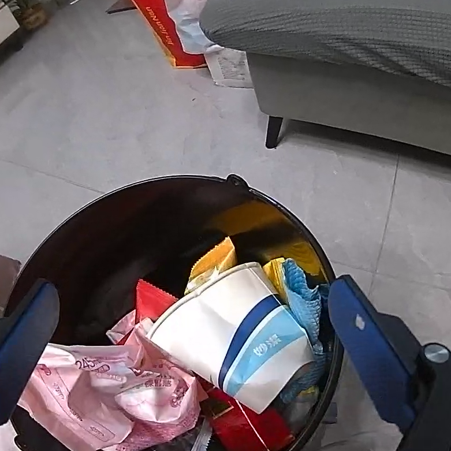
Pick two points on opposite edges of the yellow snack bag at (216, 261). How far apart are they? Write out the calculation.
True span ≈ 5.3 cm
Endpoints: (186, 287), (234, 247)
Span in pixels = sqrt((234 - 186)^2 + (287 - 247)^2) = 62 px
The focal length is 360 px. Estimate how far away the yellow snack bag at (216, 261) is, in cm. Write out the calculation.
Distance = focal length * true span / span in pixels = 360 * 5.3 / 62 = 30.8 cm
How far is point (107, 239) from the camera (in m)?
0.27
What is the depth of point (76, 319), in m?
0.28
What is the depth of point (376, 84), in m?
0.52
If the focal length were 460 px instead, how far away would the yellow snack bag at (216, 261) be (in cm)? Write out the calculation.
Distance = focal length * true span / span in pixels = 460 * 5.3 / 62 = 39.3 cm
